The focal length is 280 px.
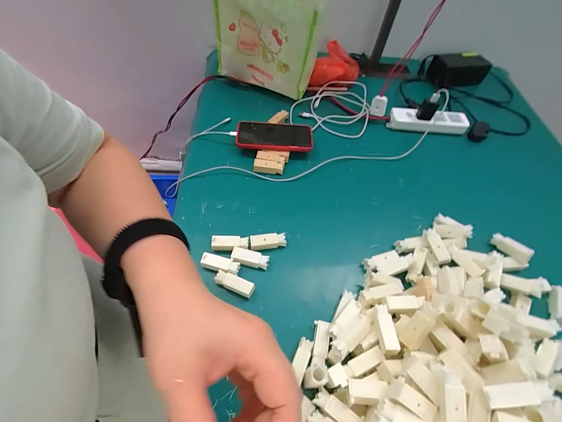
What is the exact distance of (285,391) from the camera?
0.147 m

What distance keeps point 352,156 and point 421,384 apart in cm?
45.3

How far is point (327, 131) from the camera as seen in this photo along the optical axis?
0.691 m

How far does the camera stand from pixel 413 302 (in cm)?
40.3

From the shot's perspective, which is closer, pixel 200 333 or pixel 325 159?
pixel 200 333

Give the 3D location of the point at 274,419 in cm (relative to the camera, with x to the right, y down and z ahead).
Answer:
(-0.3, 10.7, 14.4)

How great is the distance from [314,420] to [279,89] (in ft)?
2.279

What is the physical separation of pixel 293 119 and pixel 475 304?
54.9cm

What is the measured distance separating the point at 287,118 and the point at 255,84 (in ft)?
0.469

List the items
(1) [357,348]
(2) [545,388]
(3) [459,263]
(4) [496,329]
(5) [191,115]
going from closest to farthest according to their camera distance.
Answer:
1. (2) [545,388]
2. (4) [496,329]
3. (1) [357,348]
4. (3) [459,263]
5. (5) [191,115]

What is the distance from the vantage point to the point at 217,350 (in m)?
0.153

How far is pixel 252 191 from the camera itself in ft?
1.857

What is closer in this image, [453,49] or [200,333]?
[200,333]

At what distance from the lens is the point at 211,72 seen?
0.882m

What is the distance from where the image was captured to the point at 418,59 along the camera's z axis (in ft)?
2.647

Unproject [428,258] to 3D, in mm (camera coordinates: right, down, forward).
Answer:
(256, 83, 485)

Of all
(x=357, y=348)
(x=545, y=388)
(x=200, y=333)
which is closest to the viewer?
(x=200, y=333)

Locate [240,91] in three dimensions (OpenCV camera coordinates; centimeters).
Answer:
(-11.1, -32.3, 75.9)

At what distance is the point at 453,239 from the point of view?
50.8 centimetres

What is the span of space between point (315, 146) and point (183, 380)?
1.862 feet

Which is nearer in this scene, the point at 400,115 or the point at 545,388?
the point at 545,388

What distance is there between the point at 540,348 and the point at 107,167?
1.976 feet

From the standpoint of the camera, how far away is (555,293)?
18.37 inches
